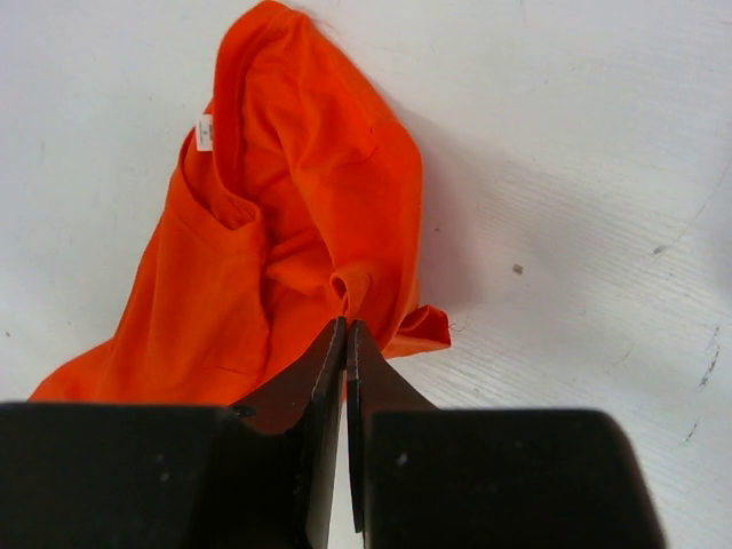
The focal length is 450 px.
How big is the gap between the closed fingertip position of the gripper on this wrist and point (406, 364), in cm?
16.4

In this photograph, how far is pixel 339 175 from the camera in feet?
0.94

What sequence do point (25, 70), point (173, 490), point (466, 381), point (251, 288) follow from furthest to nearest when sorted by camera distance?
point (25, 70)
point (251, 288)
point (466, 381)
point (173, 490)

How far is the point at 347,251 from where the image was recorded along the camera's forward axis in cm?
26.6

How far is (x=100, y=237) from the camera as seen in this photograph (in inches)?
16.21

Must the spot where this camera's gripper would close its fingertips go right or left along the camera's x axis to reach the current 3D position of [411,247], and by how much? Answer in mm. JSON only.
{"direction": "right", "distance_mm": 32}

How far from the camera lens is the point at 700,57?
225 mm

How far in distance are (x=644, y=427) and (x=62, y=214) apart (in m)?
0.51

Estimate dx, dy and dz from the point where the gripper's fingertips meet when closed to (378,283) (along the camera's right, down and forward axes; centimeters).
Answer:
(1.3, -1.6, 9.2)

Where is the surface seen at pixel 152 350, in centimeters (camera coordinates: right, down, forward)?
(-17.1, 5.6, 35.7)

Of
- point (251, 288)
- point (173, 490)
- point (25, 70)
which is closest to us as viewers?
point (173, 490)

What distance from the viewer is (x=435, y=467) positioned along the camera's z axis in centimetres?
3.1

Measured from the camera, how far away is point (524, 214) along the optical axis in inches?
10.45

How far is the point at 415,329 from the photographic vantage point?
10.41 inches

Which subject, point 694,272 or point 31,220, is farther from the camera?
point 31,220

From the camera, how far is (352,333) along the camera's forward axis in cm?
13.1

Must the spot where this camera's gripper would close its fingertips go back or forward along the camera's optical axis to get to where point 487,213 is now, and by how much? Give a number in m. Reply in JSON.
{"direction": "forward", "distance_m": 0.124}

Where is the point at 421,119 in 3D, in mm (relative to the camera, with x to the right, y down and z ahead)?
(35, -103, 284)

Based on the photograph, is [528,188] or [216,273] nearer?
[528,188]

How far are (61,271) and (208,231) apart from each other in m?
0.21

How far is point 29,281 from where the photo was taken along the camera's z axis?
1.512 feet

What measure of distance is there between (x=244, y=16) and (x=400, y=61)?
114 mm

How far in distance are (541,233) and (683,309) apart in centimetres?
8.4

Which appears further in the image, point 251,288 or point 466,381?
point 251,288

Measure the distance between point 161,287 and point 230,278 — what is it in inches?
2.52

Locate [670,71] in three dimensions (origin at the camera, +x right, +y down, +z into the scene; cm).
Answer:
(15.8, -10.9, 23.0)

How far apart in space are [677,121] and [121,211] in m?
0.42
